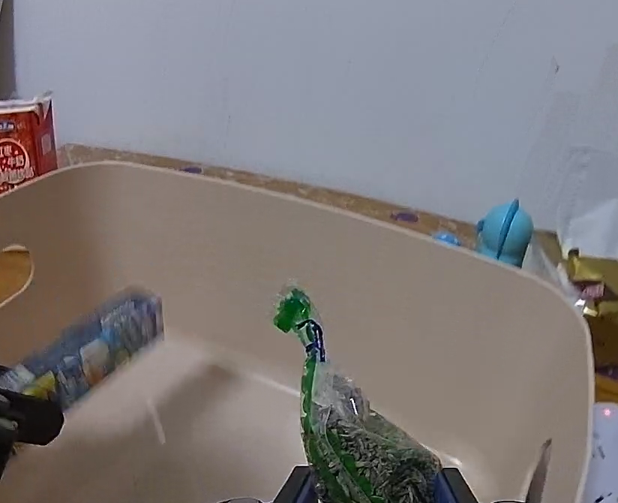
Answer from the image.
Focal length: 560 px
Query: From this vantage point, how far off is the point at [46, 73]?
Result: That's 70 cm.
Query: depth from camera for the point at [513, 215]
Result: I'd say 44 cm.
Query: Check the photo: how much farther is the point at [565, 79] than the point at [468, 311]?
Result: About 22 cm further away.
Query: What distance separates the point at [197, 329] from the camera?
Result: The point at [197, 329] sits about 34 cm away.
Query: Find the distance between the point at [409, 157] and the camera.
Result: That's 56 cm.
